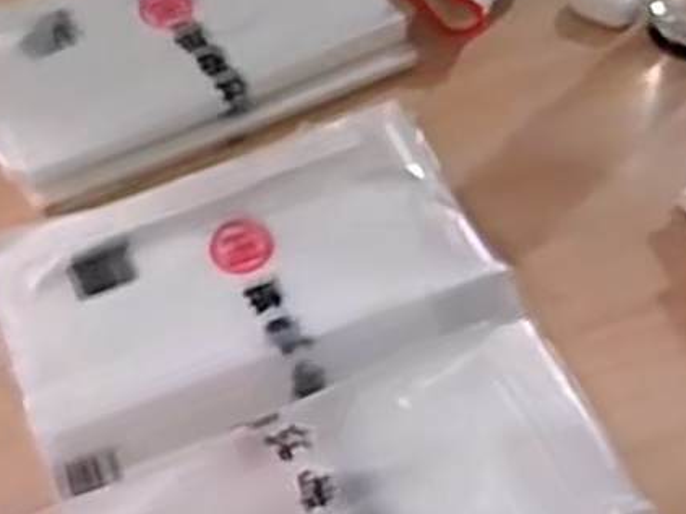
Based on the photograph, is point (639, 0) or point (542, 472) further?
point (639, 0)

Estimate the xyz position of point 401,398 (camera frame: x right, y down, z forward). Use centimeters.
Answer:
(2.9, 7.2, 64.4)

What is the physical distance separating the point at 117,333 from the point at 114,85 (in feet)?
0.640

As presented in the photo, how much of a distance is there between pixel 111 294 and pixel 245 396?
112mm

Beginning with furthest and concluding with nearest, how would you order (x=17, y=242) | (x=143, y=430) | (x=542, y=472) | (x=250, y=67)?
1. (x=250, y=67)
2. (x=17, y=242)
3. (x=143, y=430)
4. (x=542, y=472)

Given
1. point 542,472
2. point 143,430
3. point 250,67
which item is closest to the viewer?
point 542,472

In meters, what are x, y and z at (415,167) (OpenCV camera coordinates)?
(0.047, -0.058, 0.826)

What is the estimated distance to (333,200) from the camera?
0.816 m

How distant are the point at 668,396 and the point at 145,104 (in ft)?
1.265

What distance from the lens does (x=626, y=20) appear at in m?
0.933

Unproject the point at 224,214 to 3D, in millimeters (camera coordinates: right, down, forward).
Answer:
(-77, -27, 814)

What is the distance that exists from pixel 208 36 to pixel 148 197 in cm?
13.9

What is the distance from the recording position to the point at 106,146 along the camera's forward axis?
0.832 meters

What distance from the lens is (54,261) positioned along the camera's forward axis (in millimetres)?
781

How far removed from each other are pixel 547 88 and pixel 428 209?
0.535ft

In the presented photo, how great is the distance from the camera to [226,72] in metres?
0.858

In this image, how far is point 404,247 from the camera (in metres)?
0.792

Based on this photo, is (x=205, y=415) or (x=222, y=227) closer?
(x=205, y=415)

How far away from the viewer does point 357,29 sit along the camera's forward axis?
34.99 inches

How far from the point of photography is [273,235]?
2.629 ft

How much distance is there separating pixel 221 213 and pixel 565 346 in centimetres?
23.4

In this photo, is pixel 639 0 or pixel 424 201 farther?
pixel 639 0

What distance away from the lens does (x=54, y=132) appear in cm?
82.9
